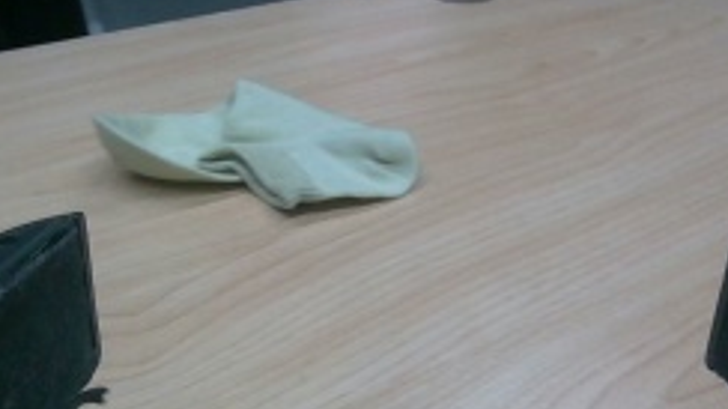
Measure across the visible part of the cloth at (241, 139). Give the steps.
Actual size ≈ 13.8 cm
Endpoints: (134, 113), (413, 181)
Apparent size = √((413 − 134)² + (181 − 113)²) = 287 px
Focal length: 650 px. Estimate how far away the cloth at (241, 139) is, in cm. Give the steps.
Depth = focal length × actual size ÷ apparent size = 650 × 13.8 ÷ 287 = 31.3 cm
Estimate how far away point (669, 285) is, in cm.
22.3
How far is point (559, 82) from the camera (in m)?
0.39
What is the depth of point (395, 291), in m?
0.23
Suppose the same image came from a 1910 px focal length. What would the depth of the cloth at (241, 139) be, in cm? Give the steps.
Depth = focal length × actual size ÷ apparent size = 1910 × 13.8 ÷ 287 = 91.8 cm
